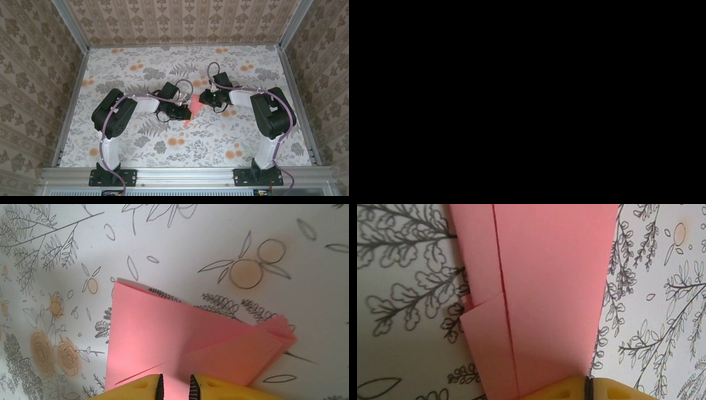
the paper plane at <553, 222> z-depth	3 inches
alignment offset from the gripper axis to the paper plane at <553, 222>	left 0 inches; up 2 inches
